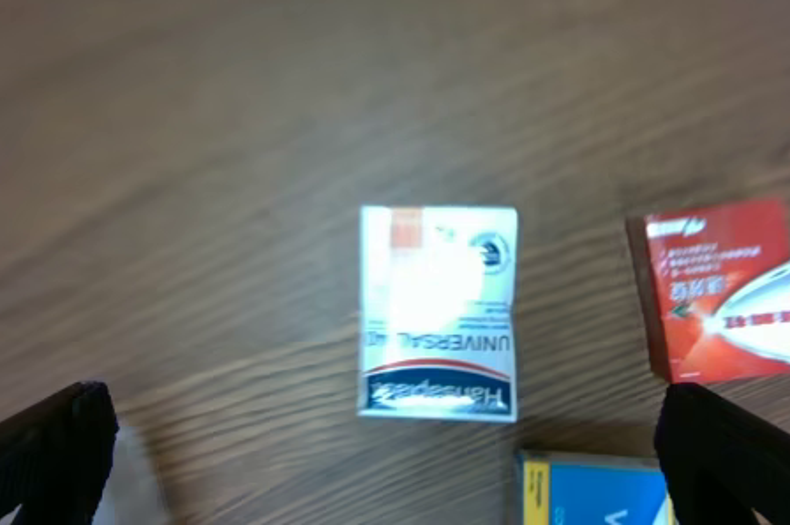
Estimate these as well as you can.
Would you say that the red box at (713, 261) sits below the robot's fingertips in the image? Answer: No
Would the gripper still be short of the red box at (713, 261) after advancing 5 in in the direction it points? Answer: Yes
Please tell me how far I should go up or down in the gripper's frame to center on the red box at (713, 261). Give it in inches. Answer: Down 3.0 in
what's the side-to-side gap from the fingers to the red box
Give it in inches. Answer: Right 6.7 in
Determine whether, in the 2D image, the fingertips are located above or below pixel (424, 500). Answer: Above
